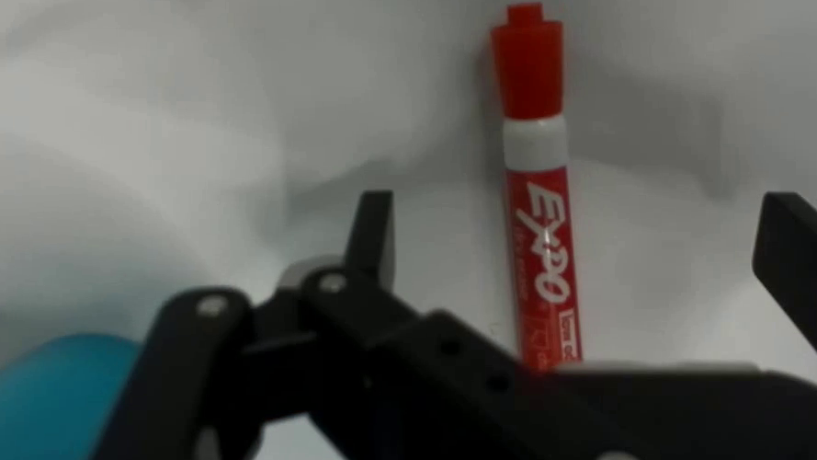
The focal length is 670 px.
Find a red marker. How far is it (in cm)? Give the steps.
Location: (525, 40)
Opposite edges: (505, 188), (567, 185)
Apparent size = √((567 - 505)² + (188 - 185)²) = 62 px
Physical size ≈ 1.6 cm
Depth = focal length · physical size / apparent size = 670 · 1.6 / 62 = 17.3 cm
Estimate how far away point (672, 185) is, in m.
0.186
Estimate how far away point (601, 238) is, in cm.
19.0
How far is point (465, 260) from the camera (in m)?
0.192
